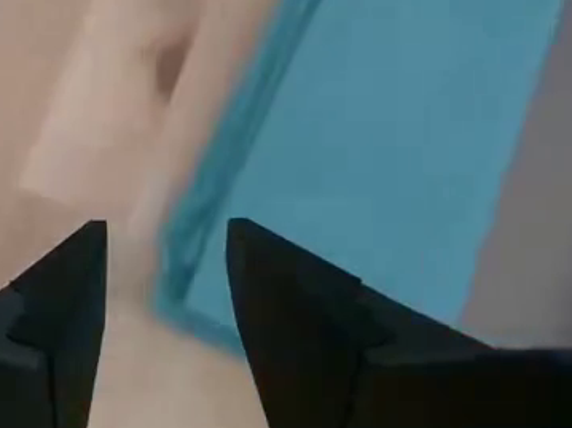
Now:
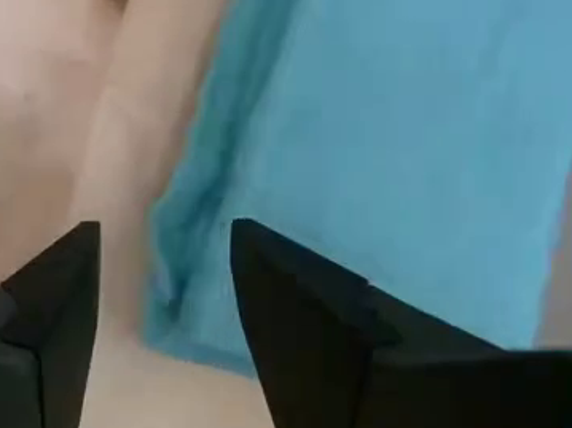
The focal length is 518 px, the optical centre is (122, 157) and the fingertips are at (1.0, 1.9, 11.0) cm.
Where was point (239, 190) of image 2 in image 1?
[232, 198]
